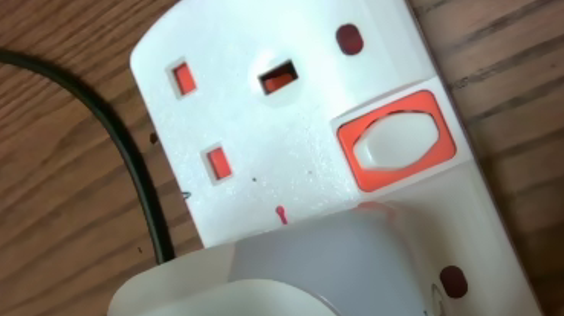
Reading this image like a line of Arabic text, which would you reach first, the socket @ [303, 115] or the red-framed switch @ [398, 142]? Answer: The red-framed switch.
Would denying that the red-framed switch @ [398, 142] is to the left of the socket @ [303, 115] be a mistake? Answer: No.
